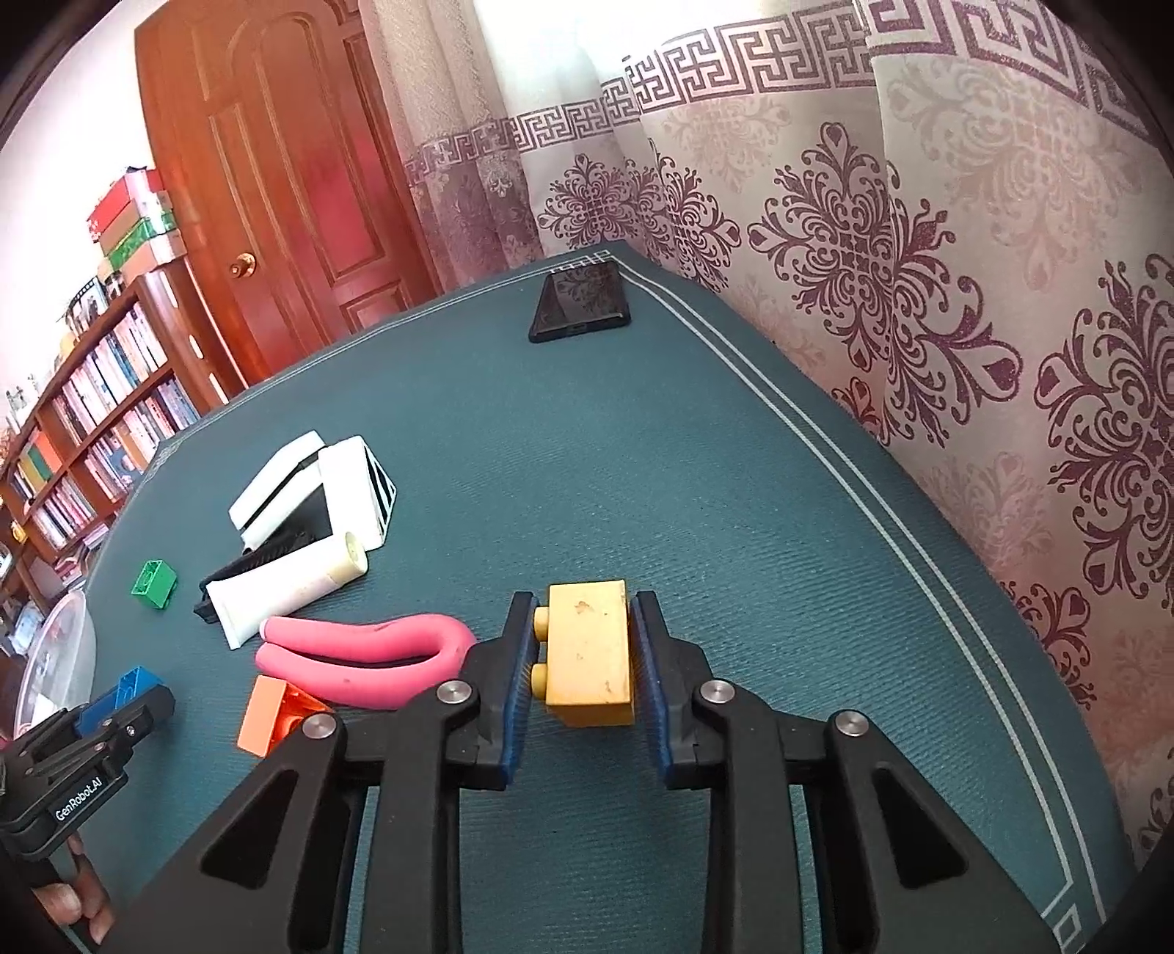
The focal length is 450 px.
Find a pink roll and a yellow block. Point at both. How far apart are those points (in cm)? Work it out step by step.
Pink roll: pixel (438, 637), depth ≈ 14.4 cm
Yellow block: pixel (588, 660), depth ≈ 9.6 cm
Gap in the image plane ≈ 5.2 cm
Depth gap = 14.4 − 9.6 = 4.8 cm
Straight-line distance = √(gap in the image plane² + depth gap²) = √(5.2² + 4.8²) = 7.1 cm
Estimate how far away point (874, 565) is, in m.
0.142
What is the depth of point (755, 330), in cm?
27.7
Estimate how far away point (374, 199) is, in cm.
88.4
